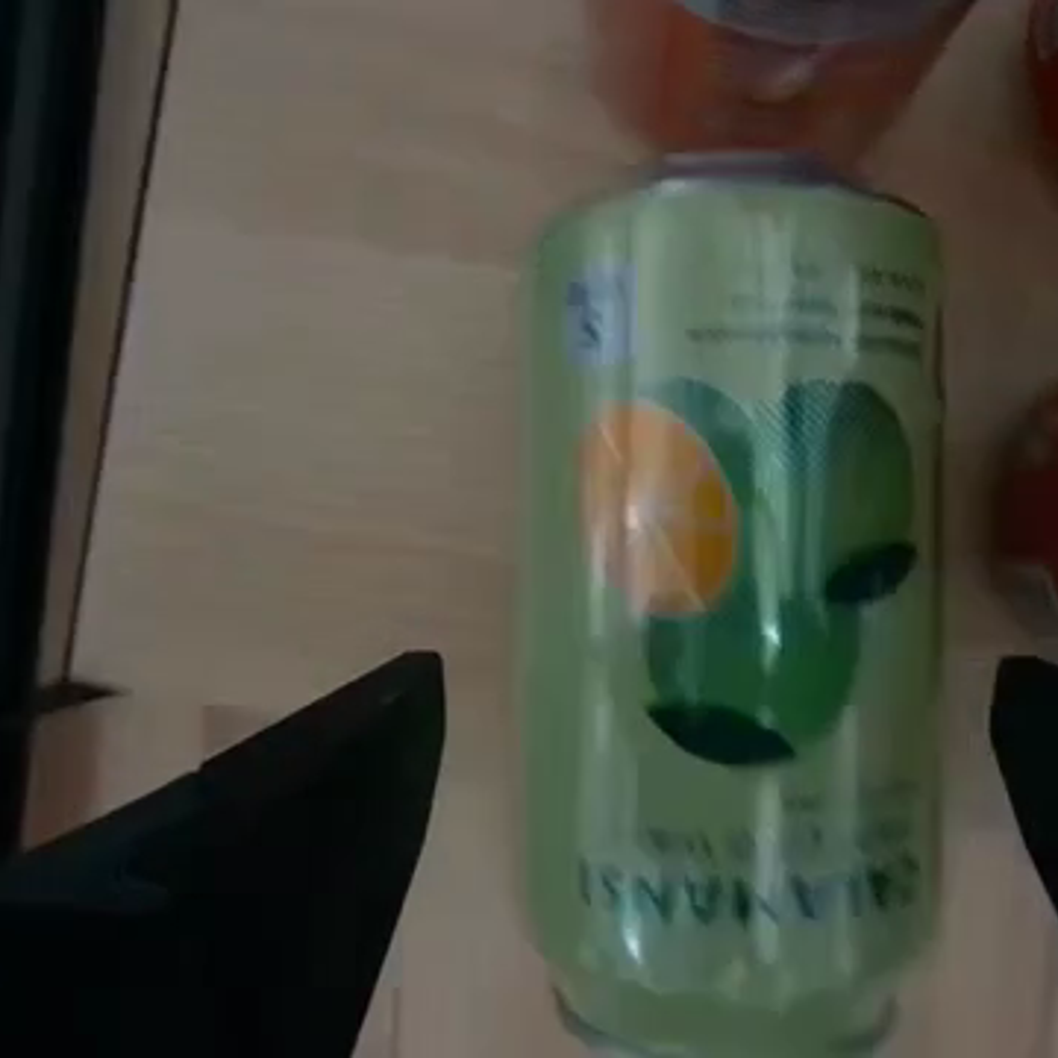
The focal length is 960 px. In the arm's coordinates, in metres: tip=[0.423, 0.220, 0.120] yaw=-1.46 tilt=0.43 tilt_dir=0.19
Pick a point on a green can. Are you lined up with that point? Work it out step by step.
Green can: at (733, 559)
Spot straight below the gripper: (728, 696)
Error right in the picture ≈ 0.001 m
Error up in the picture ≈ 0.017 m
Picture right, in the arm's axes = (cos(yaw), sin(yaw)) = (cos(-1.46), sin(-1.46)) = (0.111, -0.994)
Picture up, in the arm's axes = (-sin(yaw), cos(yaw)) = (0.994, 0.111)
Move = error right × picture right + error up × picture up = 0.001 × (0.111, -0.994) + 0.017 × (0.994, 0.111) = (0.017, 0.001) m
New position = tip + move = (0.423, 0.220) + (0.017, 0.001) = (0.440, 0.221) m
Length of the move = √(0.017² + 0.001²) = 0.017 m
Lined up (within 0.02 m)? 0.017 < 0.02, so yes
